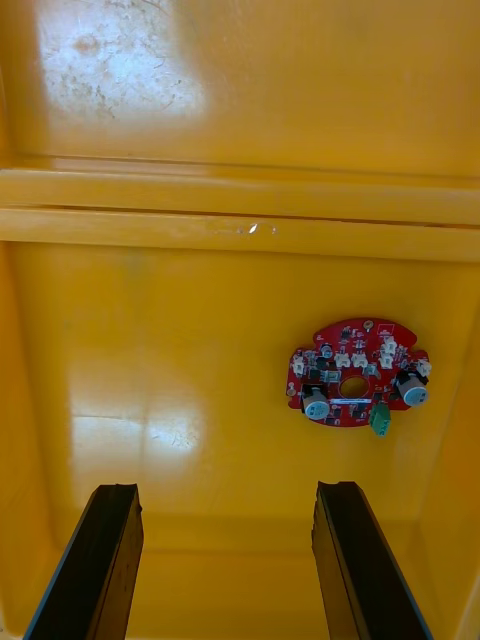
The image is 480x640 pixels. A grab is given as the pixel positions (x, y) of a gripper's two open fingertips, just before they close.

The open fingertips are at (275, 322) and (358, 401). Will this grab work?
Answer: No

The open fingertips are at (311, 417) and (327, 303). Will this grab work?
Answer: Yes

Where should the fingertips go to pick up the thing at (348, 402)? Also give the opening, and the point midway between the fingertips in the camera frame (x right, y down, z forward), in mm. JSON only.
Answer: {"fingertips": [[301, 327], [434, 337]], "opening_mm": 89, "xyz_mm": [90, 15, 256]}

